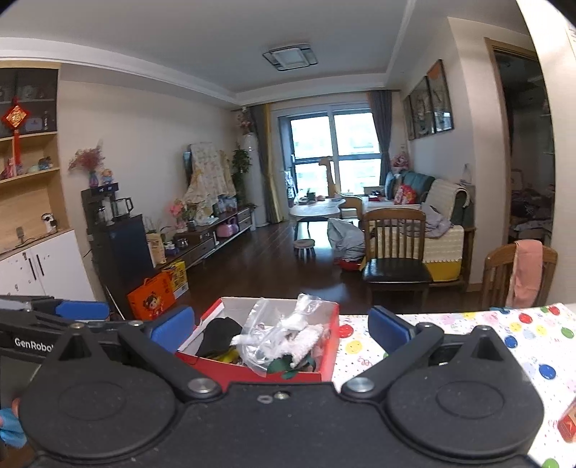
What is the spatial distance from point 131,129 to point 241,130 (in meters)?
2.572

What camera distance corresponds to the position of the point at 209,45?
2.211 metres

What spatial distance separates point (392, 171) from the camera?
4253mm

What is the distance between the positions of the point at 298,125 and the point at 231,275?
3333 mm

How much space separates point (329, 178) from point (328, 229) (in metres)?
2.231

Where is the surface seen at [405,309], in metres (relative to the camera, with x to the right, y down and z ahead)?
(0.915, 0.469, 1.805)

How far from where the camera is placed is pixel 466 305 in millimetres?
1673

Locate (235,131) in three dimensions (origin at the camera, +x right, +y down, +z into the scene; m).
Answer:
(-0.855, -2.126, 4.599)

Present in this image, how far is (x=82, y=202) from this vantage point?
5.997 ft

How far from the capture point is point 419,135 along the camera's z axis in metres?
3.064

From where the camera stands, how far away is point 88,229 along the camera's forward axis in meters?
1.901

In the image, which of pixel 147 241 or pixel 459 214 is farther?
pixel 147 241

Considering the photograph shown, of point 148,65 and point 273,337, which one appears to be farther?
point 148,65

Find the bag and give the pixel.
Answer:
[274,324]

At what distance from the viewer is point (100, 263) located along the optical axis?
1927 millimetres

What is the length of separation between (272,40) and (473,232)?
2.752 meters

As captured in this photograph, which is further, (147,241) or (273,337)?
(147,241)

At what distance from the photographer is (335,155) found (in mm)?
4776

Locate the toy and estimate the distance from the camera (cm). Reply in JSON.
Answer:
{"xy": [306, 340], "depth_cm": 40.1}
